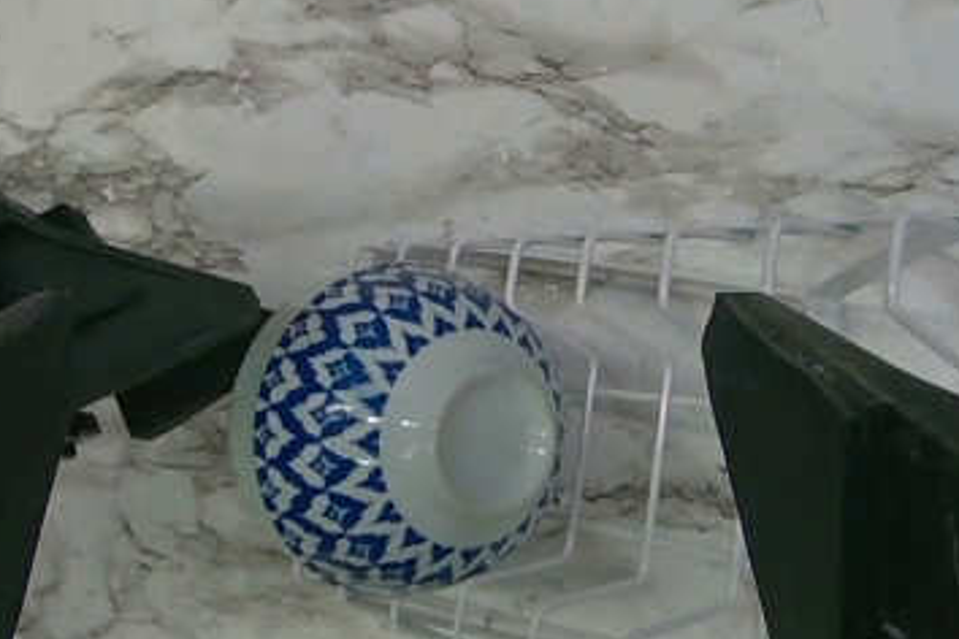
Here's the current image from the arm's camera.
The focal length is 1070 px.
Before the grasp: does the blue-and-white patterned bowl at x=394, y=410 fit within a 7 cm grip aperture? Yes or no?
No
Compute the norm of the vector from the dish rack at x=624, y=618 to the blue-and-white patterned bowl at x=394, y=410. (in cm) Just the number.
18.5
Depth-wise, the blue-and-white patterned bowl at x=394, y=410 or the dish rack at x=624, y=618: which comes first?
blue-and-white patterned bowl
